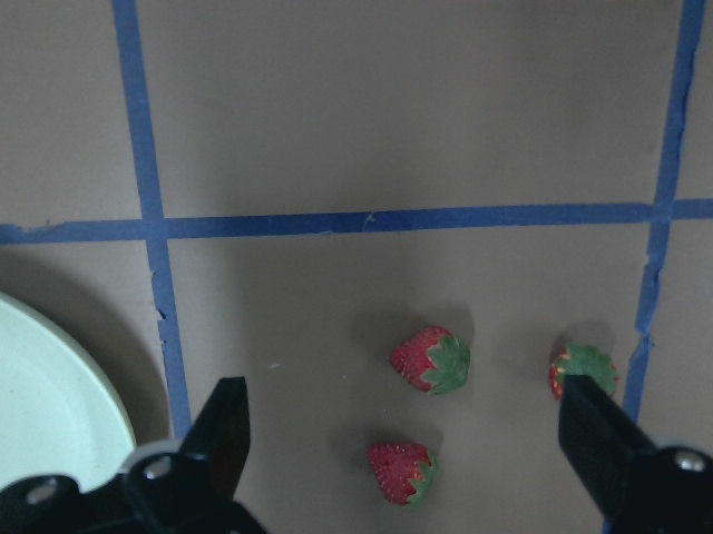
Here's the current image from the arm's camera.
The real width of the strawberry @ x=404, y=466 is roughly 2.9 cm.
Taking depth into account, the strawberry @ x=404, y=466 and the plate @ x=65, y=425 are 17.0 cm apart.
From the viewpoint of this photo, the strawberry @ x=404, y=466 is 25.7 cm away.
